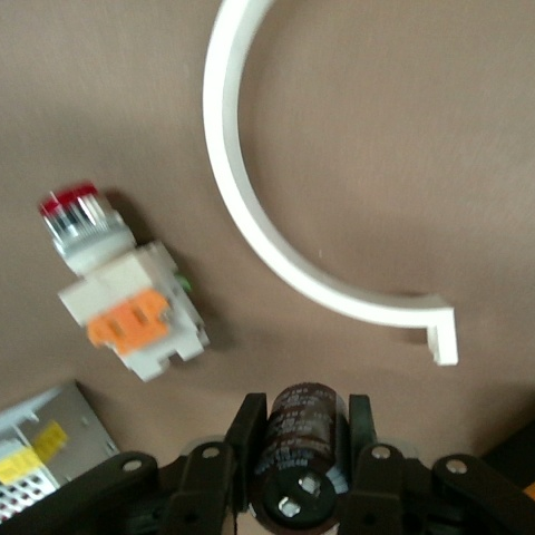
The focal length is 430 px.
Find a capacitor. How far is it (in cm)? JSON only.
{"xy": [301, 484], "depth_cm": 12.0}
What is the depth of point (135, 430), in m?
0.21
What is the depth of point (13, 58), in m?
0.17
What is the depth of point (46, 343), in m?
0.20
